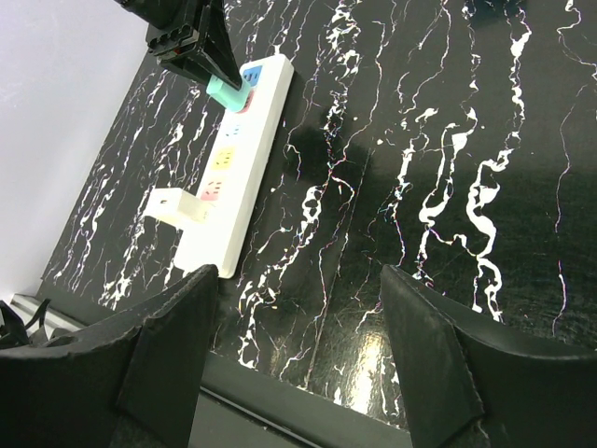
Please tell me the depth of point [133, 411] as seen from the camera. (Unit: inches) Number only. 3.0
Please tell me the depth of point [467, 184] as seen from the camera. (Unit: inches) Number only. 12.6
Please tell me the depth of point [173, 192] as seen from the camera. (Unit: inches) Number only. 15.4
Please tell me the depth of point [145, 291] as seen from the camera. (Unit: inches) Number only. 19.5
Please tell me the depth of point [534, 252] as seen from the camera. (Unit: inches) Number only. 10.8
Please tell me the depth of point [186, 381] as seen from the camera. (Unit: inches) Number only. 4.3
